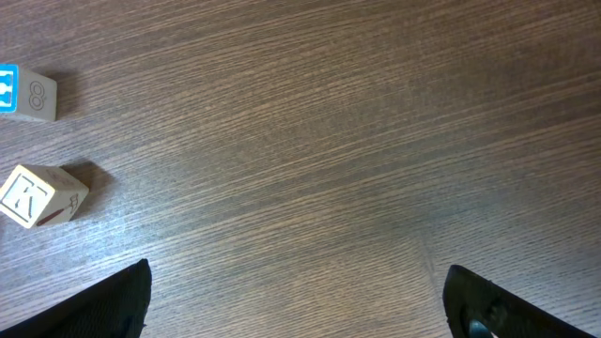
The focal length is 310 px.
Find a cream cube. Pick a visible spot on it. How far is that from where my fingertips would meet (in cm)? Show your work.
Where the fingertips would meet: pixel (297, 279), depth ≈ 9.5 cm
Cream cube: pixel (42, 192), depth ≈ 18.5 cm
Ahead = object depth - fingertip depth = 18.5 - 9.5 = 9.0 cm
Right of the fingertips ≈ -15.6 cm
Down from the fingertips ≈ -1.9 cm
Straight-line distance = sqrt(ahead^2 + right^2 + down^2) = sqrt(9.0^2 + (-15.6)^2 + (-1.9)^2) = 18.1 cm
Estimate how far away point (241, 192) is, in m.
0.213
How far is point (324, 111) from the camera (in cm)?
21.7
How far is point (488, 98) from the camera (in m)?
0.215
